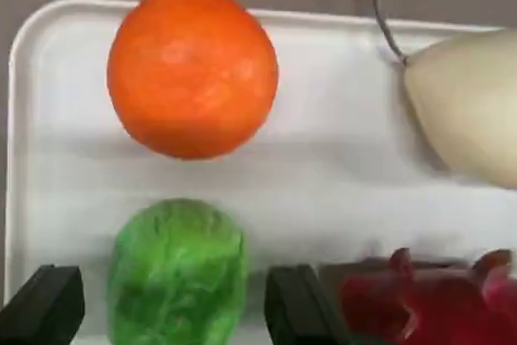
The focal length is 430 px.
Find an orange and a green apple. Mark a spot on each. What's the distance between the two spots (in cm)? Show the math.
Orange: pixel (192, 70), depth ≈ 15.9 cm
Green apple: pixel (178, 288), depth ≈ 16.7 cm
Difference in the image plane ≈ 8.3 cm
Depth difference = 16.7 − 15.9 = 0.8 cm
Total distance = √(difference in the image plane² + depth difference²) = √(8.3² + 0.8²) = 8.3 cm
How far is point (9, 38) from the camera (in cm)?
22.1
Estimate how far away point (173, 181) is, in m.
0.23
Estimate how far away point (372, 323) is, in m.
0.19
